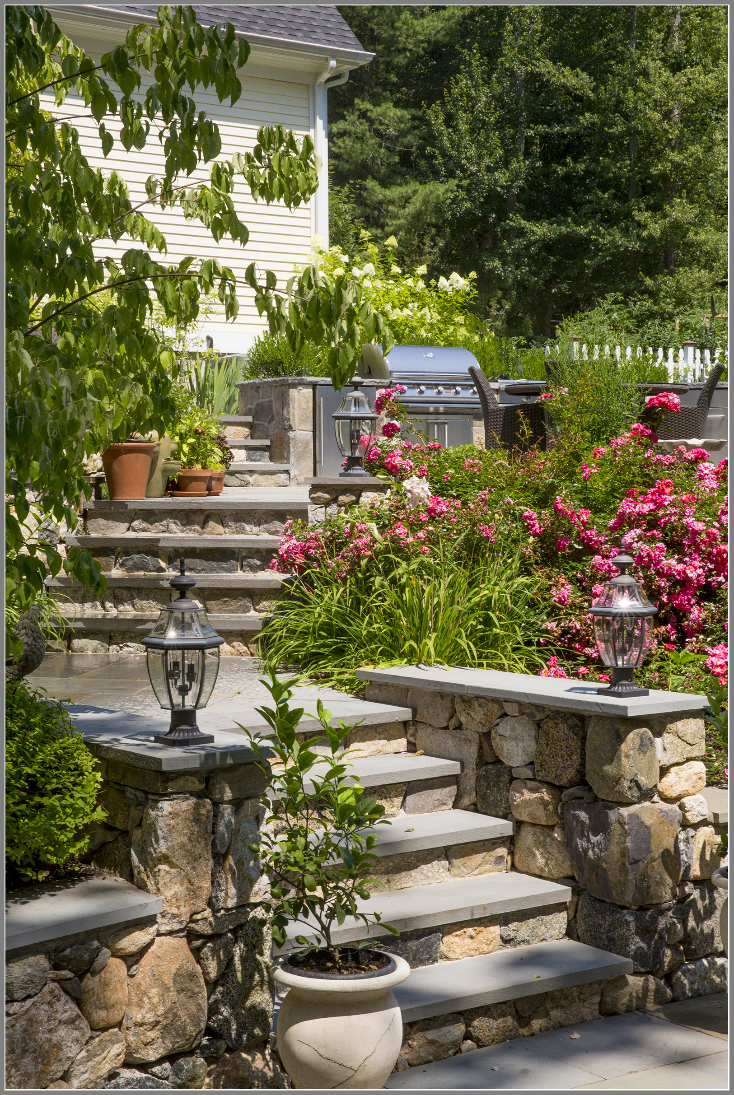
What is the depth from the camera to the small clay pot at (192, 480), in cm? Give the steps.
Edges: (177, 476), (211, 476)
Physical span across the view ≈ 22.8 cm
Apparent span = 211 - 177 = 34 px
Focal length ≈ 990 px
Depth = focal length * physical span / apparent span = 990 * 22.8 / 34 = 663.9 cm
